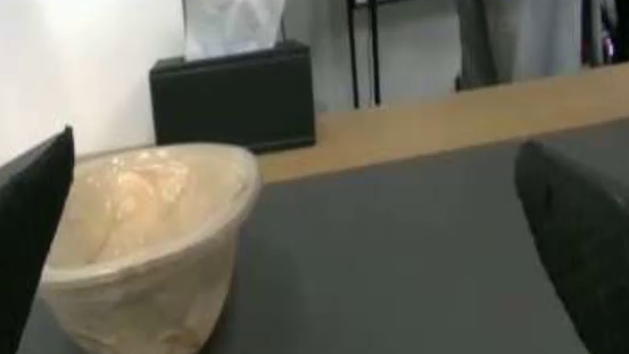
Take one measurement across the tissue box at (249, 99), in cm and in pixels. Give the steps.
Real size ≈ 19.4 cm
Endpoints: (154, 111), (312, 92)
Size in the image = sqrt((312 - 154)^2 + (111 - 92)^2) = 159 px
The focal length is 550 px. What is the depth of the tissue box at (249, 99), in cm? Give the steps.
Depth = focal length * real size / size in the image = 550 * 19.4 / 159 = 67.1 cm
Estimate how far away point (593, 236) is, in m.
0.102
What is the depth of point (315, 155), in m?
0.661
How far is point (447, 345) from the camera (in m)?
0.317
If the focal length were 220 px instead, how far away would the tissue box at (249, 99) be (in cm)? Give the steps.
Depth = focal length * real size / size in the image = 220 * 19.4 / 159 = 26.8 cm
